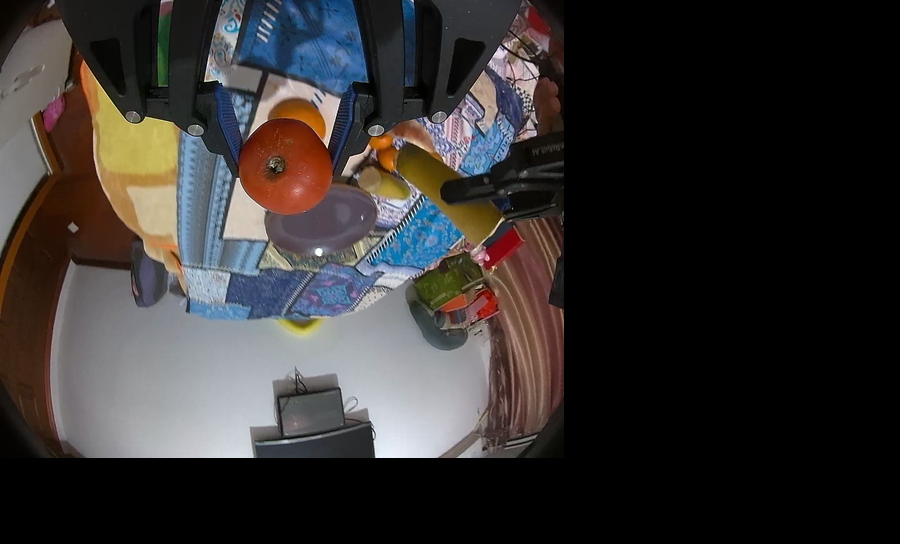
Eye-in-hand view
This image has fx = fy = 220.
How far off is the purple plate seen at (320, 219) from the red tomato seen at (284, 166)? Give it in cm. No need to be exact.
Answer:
about 30 cm
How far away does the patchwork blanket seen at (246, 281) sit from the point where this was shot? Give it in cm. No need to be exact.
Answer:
about 54 cm
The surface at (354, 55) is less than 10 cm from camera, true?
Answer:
nope
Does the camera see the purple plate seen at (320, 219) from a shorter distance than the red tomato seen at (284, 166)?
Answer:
nope
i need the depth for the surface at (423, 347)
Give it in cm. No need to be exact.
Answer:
about 125 cm
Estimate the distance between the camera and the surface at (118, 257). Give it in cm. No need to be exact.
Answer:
about 138 cm
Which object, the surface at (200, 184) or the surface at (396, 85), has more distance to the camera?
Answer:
the surface at (200, 184)
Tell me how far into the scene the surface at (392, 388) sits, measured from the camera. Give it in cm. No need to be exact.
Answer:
about 106 cm
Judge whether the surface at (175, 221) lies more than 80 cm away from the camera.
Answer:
nope
